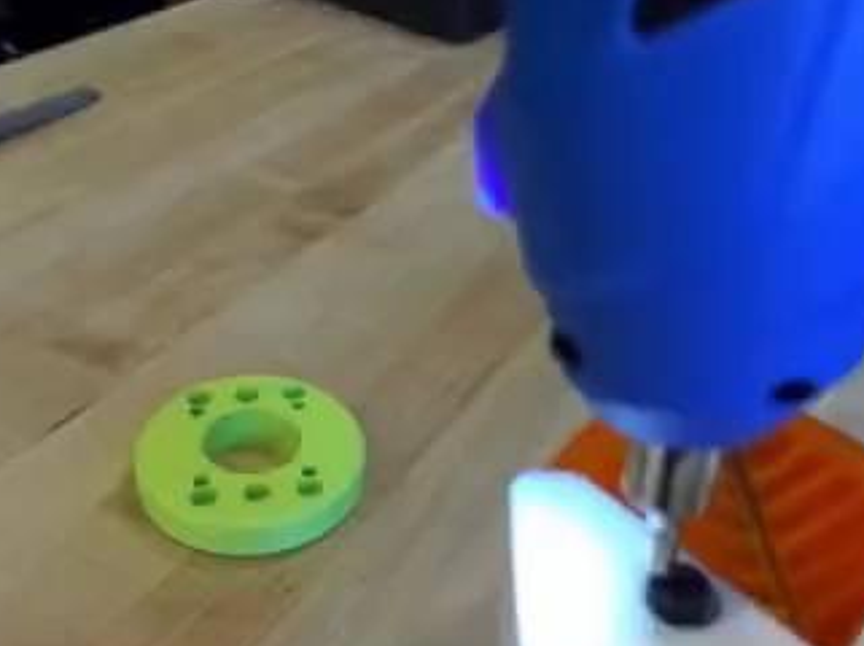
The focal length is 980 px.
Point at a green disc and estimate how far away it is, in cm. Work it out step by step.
Pixel: (248, 453)
Edges: (135, 465), (364, 465)
Span in pixels = 364 - 135 = 229 px
Actual span: about 8.6 cm
Depth = focal length * actual span / span in pixels = 980 * 8.6 / 229 = 36.8 cm
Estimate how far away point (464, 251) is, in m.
0.558
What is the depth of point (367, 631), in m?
0.341
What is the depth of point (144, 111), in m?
0.660
